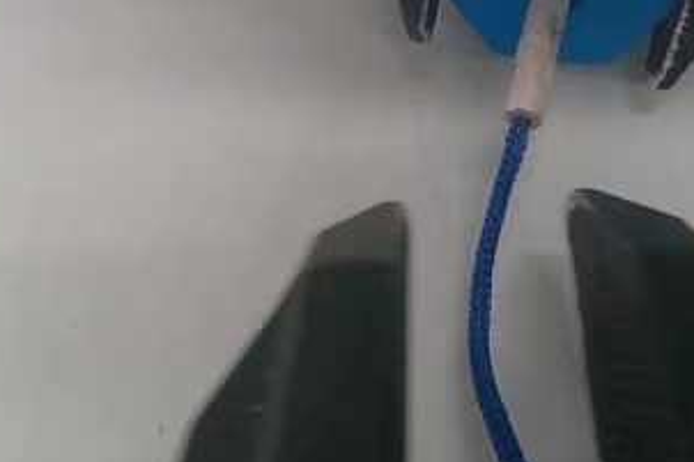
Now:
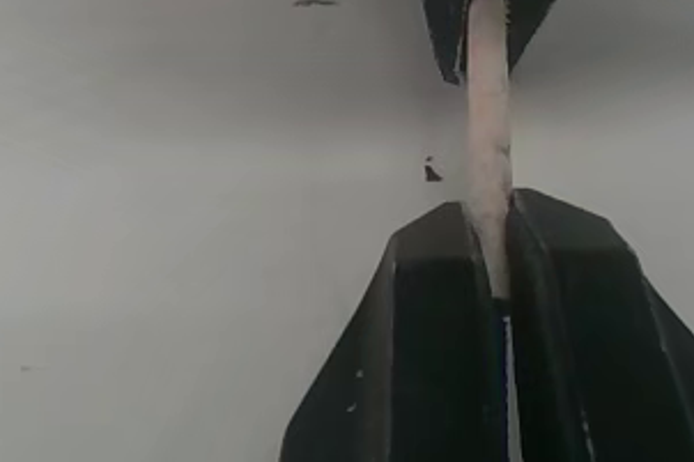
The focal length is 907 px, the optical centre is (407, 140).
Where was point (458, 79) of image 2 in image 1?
moved
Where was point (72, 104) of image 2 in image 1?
out of view
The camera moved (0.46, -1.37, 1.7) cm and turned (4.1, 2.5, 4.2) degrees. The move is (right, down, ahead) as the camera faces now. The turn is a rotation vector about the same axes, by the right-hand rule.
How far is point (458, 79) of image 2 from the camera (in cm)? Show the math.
Same point in image 1: it moved, so can't triangulate
Depth by eye ≈ 11.9 cm
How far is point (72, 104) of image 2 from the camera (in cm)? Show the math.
Same point in image 1: out of view, so can't triangulate
Depth by eye ≈ 12.4 cm
